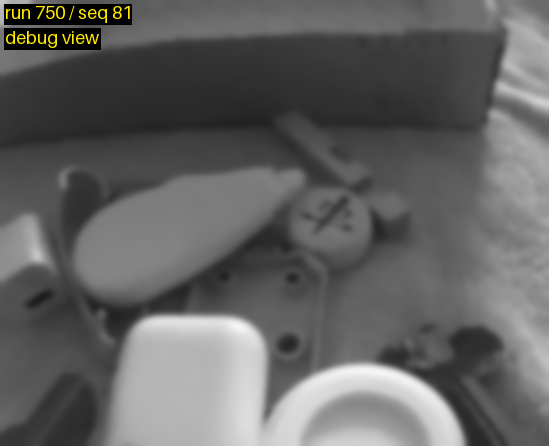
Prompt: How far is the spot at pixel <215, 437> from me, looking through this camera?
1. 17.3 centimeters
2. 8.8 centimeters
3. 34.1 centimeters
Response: 2

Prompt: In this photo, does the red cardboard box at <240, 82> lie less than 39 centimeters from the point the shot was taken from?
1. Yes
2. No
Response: 1

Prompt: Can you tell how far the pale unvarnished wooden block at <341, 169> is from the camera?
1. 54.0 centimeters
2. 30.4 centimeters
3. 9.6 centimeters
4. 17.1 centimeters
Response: 4

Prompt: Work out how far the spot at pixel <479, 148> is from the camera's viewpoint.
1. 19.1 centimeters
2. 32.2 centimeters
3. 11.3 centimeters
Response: 1

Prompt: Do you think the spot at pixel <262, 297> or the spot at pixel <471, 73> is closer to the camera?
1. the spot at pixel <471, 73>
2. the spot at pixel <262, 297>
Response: 2

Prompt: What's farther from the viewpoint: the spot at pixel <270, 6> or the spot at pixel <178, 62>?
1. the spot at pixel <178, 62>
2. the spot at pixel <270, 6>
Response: 2

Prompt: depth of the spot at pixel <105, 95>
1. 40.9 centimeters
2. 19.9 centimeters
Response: 2

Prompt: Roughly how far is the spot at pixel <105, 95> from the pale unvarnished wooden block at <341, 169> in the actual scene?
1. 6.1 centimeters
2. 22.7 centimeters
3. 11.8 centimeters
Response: 3

